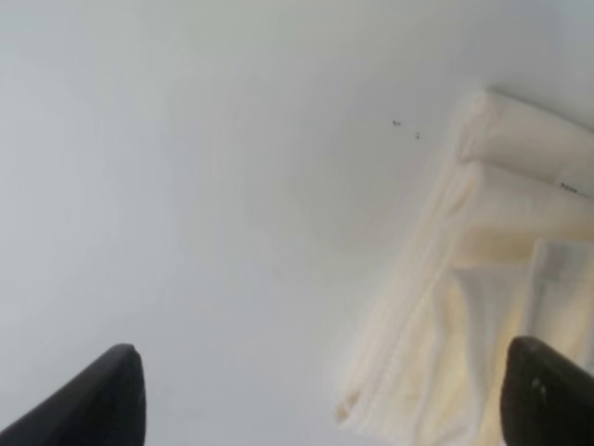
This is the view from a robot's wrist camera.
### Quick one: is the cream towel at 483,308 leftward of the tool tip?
nope

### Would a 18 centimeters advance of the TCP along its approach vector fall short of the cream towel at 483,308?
nope

